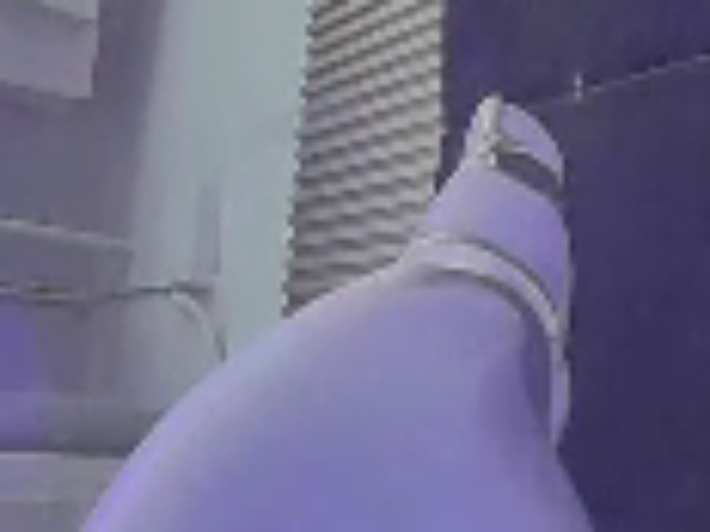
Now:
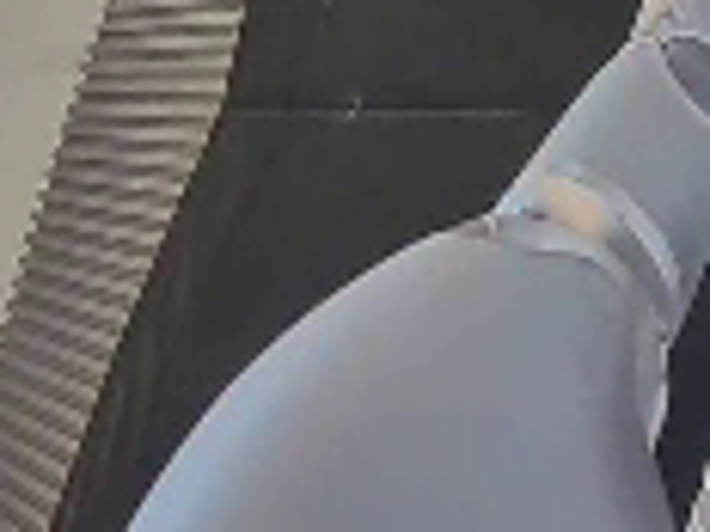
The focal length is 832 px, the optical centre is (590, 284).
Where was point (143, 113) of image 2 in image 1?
[368, 158]
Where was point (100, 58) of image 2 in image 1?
[312, 119]
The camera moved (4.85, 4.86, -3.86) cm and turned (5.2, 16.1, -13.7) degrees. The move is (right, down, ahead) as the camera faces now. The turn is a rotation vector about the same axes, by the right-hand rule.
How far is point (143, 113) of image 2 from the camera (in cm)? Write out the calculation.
Match in image 1: (368, 158)
Lens distortion: too large to triangulate
Estimated depth ~ 128.8 cm
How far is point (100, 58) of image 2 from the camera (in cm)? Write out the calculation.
Match in image 1: (312, 119)
Lens distortion: too large to triangulate
Estimated depth ~ 139.8 cm
